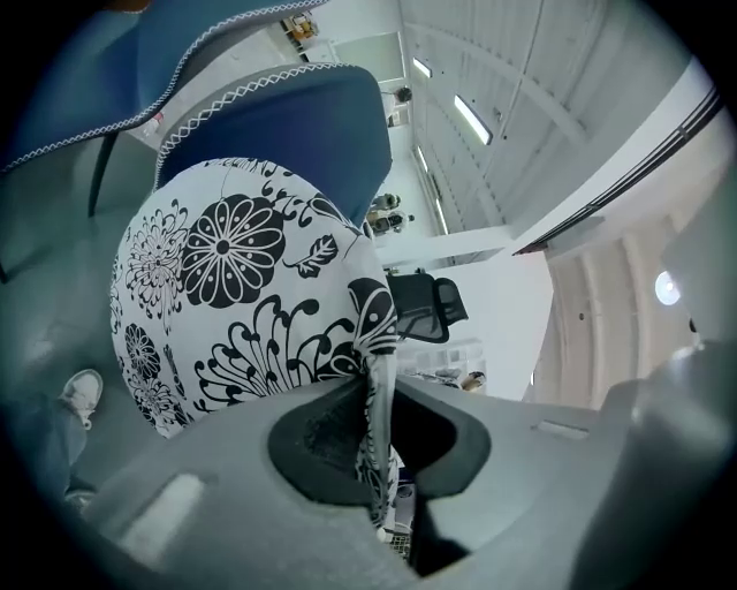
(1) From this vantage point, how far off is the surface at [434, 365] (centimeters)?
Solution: 248 cm
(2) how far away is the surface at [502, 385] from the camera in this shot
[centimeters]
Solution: 235 cm
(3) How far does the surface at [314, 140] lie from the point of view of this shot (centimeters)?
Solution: 19 cm
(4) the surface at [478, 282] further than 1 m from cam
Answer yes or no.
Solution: yes
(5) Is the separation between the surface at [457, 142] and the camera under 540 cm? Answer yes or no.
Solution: yes
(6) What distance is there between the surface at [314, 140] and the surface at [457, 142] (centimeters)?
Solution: 430 cm
